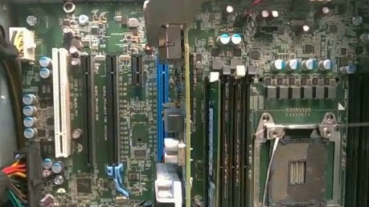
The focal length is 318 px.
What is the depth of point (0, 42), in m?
0.21
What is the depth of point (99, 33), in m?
0.26
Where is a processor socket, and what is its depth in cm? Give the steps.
Location: (296, 172)
Opposite edges: (253, 176), (339, 176)
Size in pixels = 339 - 253 = 86 px
Real size ≈ 7.7 cm
Depth = focal length * real size / size in pixels = 318 * 7.7 / 86 = 28.5 cm
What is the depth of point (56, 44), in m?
0.26
